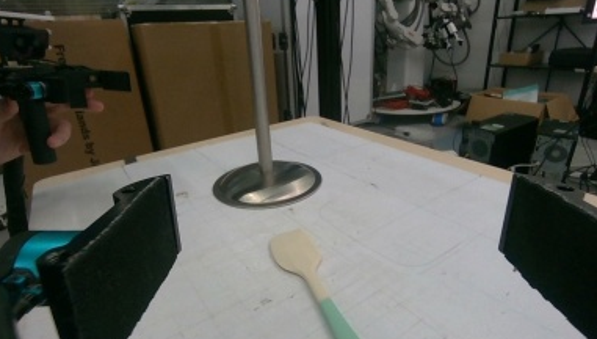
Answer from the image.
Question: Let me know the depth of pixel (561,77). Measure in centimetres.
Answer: Around 271.1 centimetres.

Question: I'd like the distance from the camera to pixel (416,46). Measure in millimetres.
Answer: Around 2819 millimetres.

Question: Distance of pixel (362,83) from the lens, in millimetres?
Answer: Roughly 2639 millimetres from the viewpoint.

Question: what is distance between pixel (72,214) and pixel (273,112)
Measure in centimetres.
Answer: Somewhere around 172.4 centimetres.

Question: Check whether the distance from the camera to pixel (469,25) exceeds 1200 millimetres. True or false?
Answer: true

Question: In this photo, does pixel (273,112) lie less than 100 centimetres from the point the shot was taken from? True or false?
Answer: false

